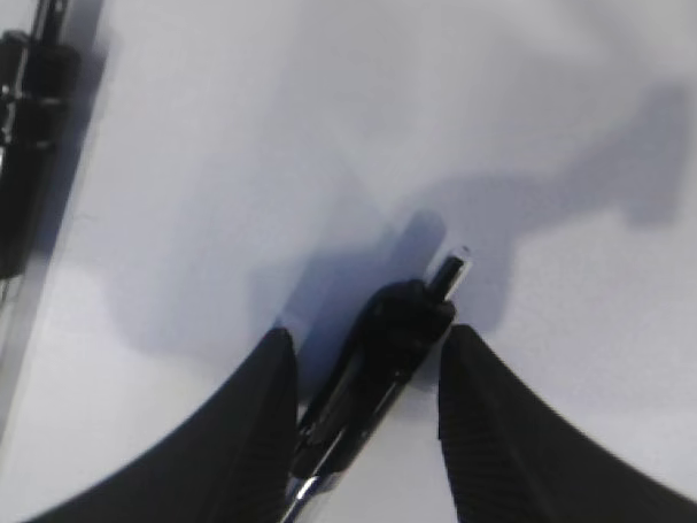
What translation, sideways and vertical only, points the jaws at the black pen at pixel column 39, row 68 in cm?
5.2 to the left; 5.9 up

